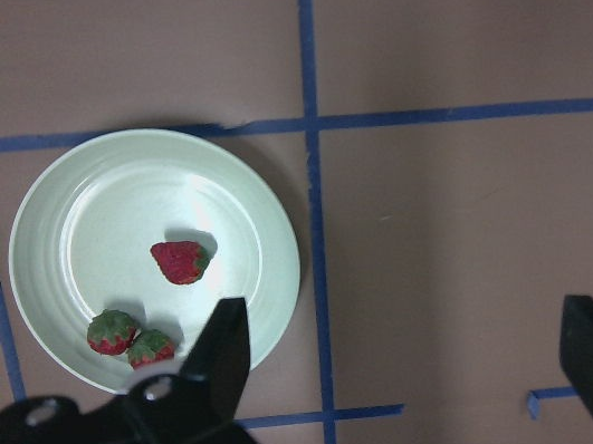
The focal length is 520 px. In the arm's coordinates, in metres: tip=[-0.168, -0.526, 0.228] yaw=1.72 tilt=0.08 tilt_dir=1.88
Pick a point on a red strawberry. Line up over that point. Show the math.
Red strawberry: pixel (113, 329)
Spot straight below the gripper: (363, 175)
Offset right in the picture ≈ -0.179 m
Offset up in the picture ≈ -0.100 m
Picture right, in the arm's axes = (cos(yaw), sin(yaw)) = (cos(1.72), sin(1.72)) = (-0.149, 0.989)
Picture up, in the arm's axes = (-sin(yaw), cos(yaw)) = (-0.989, -0.149)
Move = offset right × picture right + offset up × picture up = -0.179 × (-0.149, 0.989) + (-0.100) × (-0.989, -0.149) = (0.126, -0.162) m
Target = tip + move = (-0.168, -0.526) + (0.126, -0.162) = (-0.042, -0.688) m
Length of the move = √(0.126² + (-0.162)²) = 0.205 m
Lined up already (within 0.02 m)? 0.205 ≥ 0.02, so no
